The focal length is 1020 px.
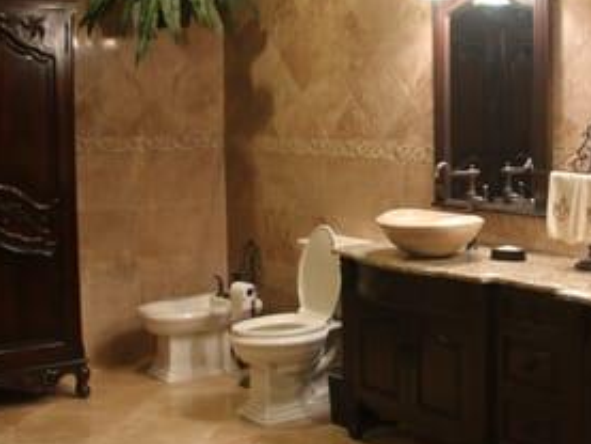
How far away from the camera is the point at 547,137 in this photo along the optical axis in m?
3.90

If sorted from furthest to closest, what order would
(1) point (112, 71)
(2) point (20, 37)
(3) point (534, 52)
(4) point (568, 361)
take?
1. (1) point (112, 71)
2. (2) point (20, 37)
3. (3) point (534, 52)
4. (4) point (568, 361)

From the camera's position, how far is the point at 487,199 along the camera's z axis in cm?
420

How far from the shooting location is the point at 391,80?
467 cm

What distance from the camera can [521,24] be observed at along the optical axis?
13.1 feet

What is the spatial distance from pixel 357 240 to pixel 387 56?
2.90ft

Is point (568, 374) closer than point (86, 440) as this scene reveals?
Yes

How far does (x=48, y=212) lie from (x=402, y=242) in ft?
5.85

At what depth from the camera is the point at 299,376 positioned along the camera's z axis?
180 inches

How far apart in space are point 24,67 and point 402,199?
1.82 m

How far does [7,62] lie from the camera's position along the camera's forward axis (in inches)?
185

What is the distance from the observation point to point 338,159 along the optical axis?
5058 millimetres

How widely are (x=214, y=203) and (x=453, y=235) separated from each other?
2.39m

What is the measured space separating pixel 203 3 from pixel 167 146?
95cm

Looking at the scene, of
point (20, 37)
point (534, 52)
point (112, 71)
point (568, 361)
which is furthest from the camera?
point (112, 71)

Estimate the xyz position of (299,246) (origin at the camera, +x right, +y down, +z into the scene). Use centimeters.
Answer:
(3, 13, 530)

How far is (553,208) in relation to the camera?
371 centimetres

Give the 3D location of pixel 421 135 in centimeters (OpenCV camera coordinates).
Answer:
(56, -39, 453)

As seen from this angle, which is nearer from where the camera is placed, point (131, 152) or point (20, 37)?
point (20, 37)

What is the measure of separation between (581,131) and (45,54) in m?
2.46

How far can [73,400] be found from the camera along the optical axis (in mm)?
5013

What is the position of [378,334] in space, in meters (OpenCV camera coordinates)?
(0.34, 0.45, 4.09)

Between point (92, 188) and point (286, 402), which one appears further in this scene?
point (92, 188)
